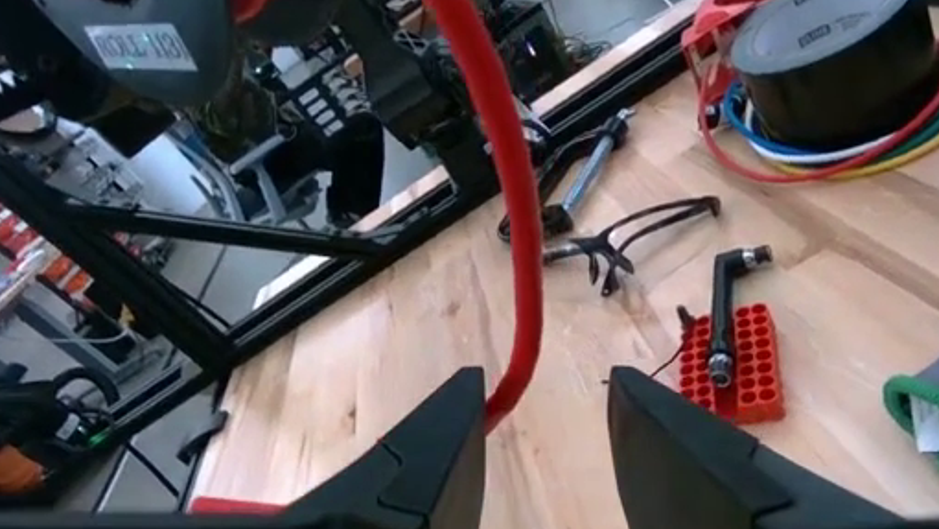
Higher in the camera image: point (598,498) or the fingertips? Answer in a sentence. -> The fingertips are higher in the camera image.
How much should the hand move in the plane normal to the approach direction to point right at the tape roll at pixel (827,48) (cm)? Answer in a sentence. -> To line the gripper up with the tape roll at pixel (827,48) in its own frame, it should move 18.1 cm right and 6.6 cm up.
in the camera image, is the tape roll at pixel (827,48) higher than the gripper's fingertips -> Yes.
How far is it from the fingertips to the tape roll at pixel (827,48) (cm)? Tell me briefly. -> About 33.3 cm from the tape roll at pixel (827,48).
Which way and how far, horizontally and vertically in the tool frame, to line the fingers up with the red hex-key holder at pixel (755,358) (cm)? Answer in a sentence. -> The alignment correction needed for the red hex-key holder at pixel (755,358) in the tool frame is 11.6 cm right and 7.6 cm down.
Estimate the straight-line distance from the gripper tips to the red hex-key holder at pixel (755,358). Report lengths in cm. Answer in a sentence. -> It measures 21.3 cm.
